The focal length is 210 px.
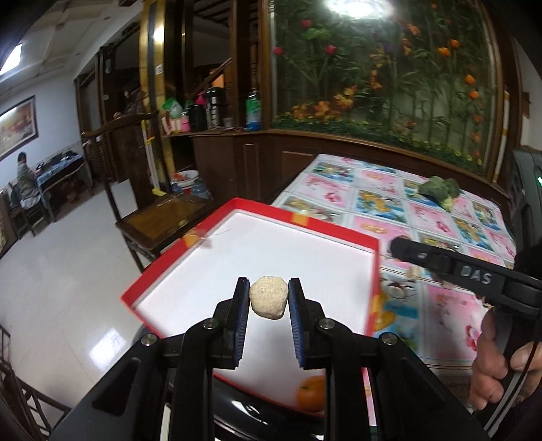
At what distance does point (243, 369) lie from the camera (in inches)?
6.62

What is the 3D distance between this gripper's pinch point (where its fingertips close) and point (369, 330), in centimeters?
14.0

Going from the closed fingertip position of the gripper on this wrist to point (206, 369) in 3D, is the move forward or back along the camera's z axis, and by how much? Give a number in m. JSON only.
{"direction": "back", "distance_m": 0.076}

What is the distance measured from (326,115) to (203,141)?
97.4 centimetres

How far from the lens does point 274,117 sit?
1.44 metres

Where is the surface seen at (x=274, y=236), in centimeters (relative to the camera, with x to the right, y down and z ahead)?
(0.9, 1.1, 33.6)

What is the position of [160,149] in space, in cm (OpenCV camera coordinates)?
(-63.0, -46.5, 103.9)

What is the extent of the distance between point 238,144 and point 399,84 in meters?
1.26

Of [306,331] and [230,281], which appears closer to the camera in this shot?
[306,331]

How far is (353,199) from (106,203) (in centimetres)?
308.1

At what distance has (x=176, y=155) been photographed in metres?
1.90

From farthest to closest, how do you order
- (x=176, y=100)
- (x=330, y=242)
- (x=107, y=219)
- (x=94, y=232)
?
(x=107, y=219), (x=94, y=232), (x=176, y=100), (x=330, y=242)

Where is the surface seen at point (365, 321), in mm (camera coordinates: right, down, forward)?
(114, 107, 210)

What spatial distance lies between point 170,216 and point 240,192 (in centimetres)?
81.9

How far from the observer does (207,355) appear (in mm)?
61

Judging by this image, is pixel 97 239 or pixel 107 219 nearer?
pixel 97 239

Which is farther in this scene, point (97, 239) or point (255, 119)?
point (97, 239)

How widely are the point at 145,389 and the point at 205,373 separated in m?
0.02

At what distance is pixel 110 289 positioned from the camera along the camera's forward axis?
1.12m

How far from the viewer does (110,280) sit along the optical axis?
1190 millimetres

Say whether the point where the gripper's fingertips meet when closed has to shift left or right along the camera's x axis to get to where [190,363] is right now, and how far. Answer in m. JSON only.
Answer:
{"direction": "left", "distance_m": 0.025}

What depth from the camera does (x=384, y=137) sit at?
118.7 cm

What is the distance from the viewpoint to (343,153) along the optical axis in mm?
1292

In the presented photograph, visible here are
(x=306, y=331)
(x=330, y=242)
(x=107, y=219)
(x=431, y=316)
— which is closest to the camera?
(x=306, y=331)

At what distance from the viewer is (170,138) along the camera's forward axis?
1.76m

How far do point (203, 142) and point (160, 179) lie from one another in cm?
72.5

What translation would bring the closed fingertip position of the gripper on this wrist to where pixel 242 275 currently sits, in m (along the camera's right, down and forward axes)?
(-0.034, 0.025, 0.136)
